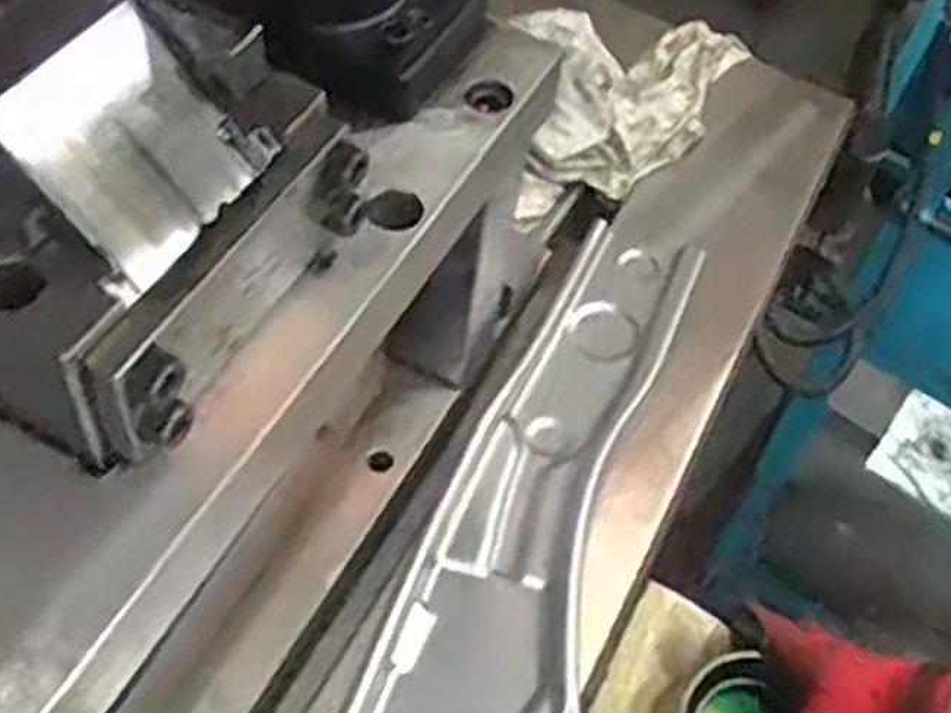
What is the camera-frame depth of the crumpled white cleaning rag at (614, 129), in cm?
81.5
